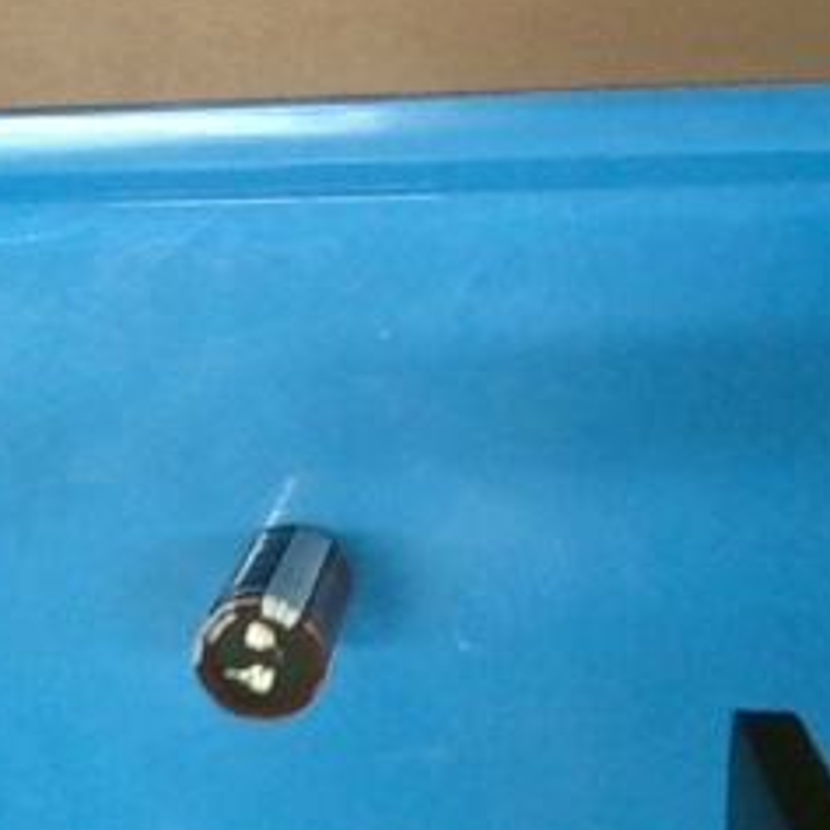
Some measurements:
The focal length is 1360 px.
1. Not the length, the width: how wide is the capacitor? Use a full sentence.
To grasp the capacitor, the gripper must open about 0.028 m.
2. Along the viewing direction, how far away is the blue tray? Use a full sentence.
As far as I can tell, the blue tray is 0.331 m from the camera.
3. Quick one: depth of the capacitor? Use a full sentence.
The camera sees the capacitor at a depth of 0.298 m.
